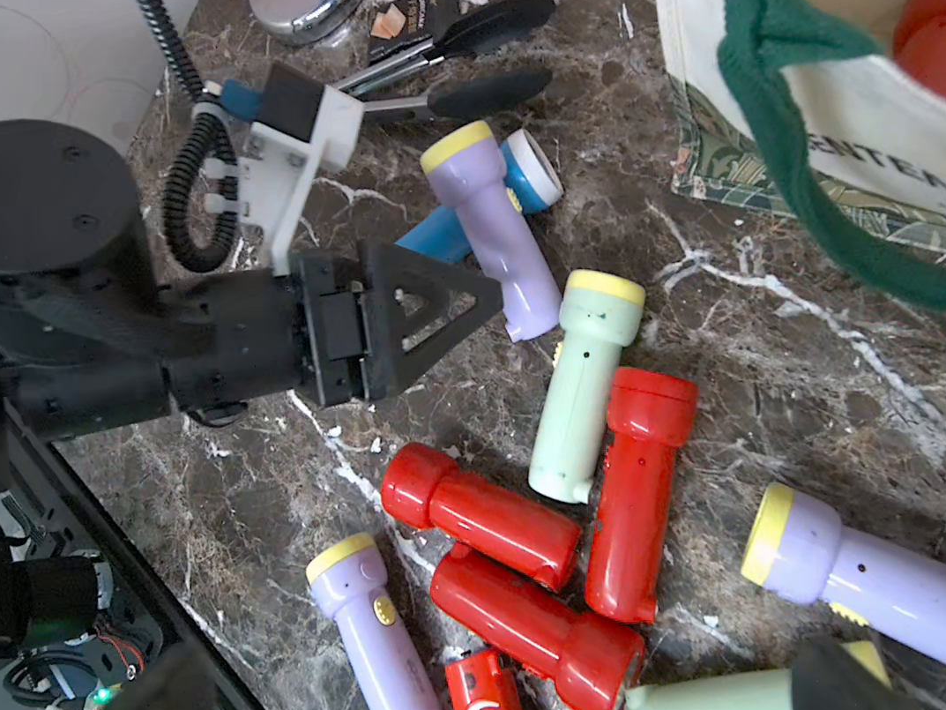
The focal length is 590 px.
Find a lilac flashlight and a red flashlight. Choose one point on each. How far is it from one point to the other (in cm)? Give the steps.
Lilac flashlight: pixel (346, 573), depth ≈ 36.3 cm
Red flashlight: pixel (652, 404), depth ≈ 30.5 cm
Offset in the image plane ≈ 20.1 cm
Depth offset = 36.3 − 30.5 = 5.8 cm
Straight-line distance = √(offset in the image plane² + depth offset²) = √(20.1² + 5.8²) = 20.9 cm
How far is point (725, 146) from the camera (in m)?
0.343
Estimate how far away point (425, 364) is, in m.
0.276
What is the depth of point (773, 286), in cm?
33.0
